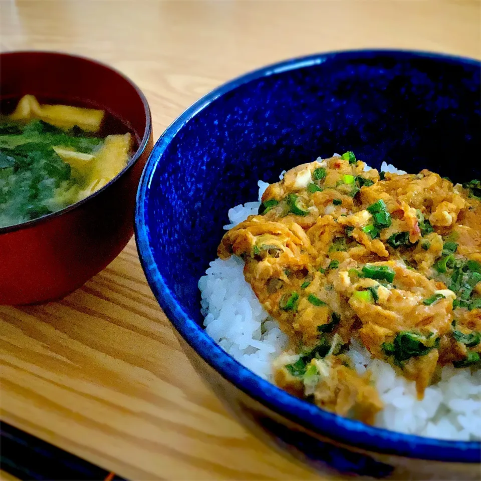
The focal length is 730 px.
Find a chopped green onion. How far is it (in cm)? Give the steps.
Pixel: (410, 345)
Edges: (383, 349), (439, 341)
Apparent size = √((439 − 383)² + (349 − 341)²) = 57 px
Actual size ≈ 1.8 cm
Distance from the camera = focal length × actual size / apparent size = 730 × 1.8 / 57 = 23.1 cm
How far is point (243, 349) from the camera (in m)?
0.26
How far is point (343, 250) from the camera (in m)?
0.27
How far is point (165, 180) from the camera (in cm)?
26.1
